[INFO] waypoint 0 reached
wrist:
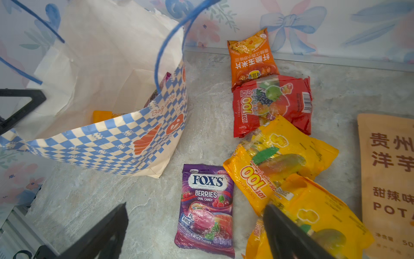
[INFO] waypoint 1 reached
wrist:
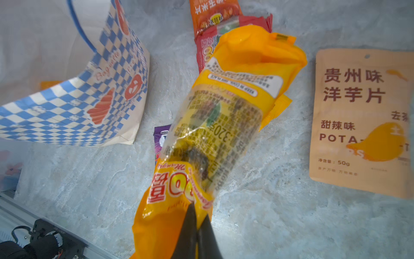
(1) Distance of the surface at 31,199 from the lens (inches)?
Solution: 19.0
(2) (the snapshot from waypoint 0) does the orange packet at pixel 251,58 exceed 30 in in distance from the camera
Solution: no
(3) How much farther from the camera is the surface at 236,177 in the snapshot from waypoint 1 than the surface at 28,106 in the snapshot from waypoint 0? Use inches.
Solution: 4.7
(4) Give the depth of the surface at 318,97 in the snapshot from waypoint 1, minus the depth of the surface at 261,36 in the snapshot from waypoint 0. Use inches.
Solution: -4.2
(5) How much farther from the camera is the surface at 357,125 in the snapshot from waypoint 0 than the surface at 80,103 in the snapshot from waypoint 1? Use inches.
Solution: 4.8
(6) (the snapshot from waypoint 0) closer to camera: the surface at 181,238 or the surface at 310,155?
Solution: surface at 310,155
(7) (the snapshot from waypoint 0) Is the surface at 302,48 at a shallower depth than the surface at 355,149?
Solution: no
